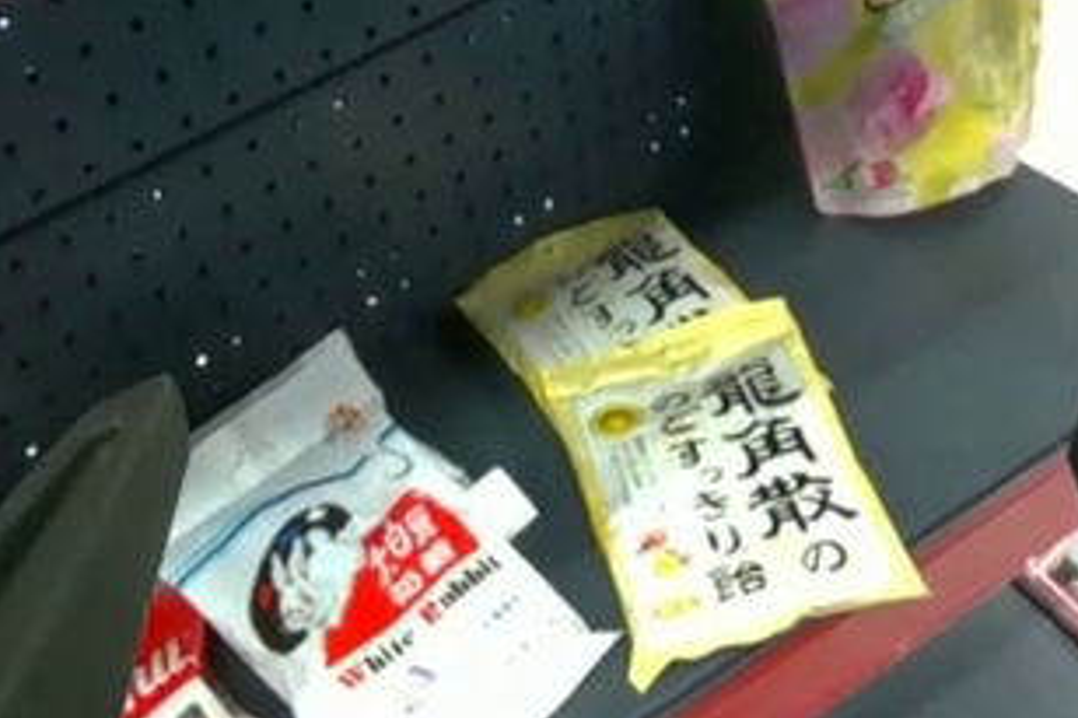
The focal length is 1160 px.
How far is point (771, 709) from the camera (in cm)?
51.4
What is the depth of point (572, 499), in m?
0.569
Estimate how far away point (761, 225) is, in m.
0.681
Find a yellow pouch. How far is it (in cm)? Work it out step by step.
Position in the image: (750, 544)
Edges: (595, 529), (847, 444)
Span in the image = sqrt((847 - 595)^2 + (529 - 444)^2) = 266 px
True span ≈ 12.4 cm
Distance from the camera = focal length * true span / span in the image = 1160 * 12.4 / 266 = 54.1 cm
